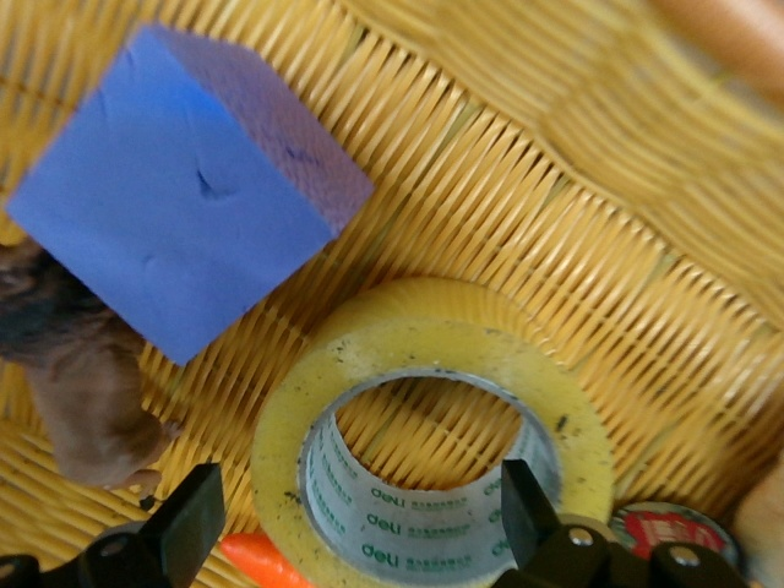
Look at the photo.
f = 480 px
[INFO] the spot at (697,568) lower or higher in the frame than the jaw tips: Lower
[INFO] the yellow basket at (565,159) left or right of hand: Right
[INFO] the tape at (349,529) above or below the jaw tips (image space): Below
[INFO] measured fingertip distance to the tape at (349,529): 2.6 cm
